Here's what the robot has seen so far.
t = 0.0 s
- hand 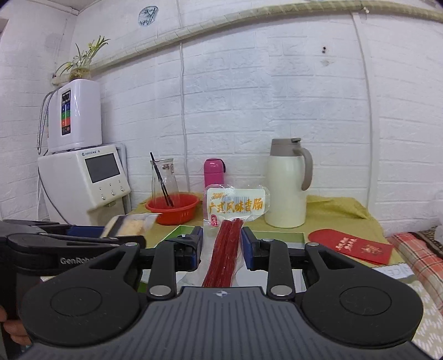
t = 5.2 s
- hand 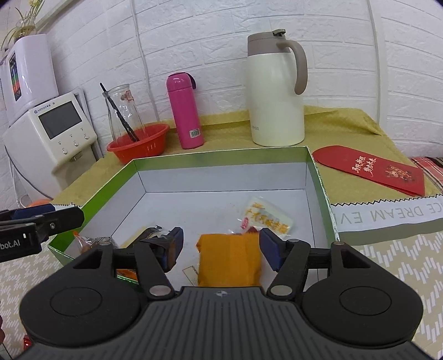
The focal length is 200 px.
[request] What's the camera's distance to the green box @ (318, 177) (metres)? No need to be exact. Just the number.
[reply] 0.20
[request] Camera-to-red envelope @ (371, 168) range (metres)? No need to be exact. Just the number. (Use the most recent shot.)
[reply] 0.30
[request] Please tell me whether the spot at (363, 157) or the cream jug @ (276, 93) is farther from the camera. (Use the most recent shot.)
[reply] cream jug @ (276, 93)
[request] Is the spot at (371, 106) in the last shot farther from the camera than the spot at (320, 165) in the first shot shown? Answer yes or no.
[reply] no
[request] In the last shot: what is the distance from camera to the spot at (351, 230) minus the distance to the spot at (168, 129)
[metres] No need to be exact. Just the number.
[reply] -0.33
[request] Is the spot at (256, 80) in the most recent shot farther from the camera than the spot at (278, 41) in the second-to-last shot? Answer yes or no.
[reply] no
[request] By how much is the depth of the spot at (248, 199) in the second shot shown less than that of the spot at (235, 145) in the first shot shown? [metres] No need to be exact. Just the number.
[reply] 0.41
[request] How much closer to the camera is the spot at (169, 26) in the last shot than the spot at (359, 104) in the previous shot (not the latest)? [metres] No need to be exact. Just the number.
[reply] 0.10
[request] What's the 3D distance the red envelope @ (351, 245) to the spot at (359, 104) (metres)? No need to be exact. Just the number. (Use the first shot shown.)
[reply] 0.46
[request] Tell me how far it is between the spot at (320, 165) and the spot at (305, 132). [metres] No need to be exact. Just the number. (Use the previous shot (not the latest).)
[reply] 0.12
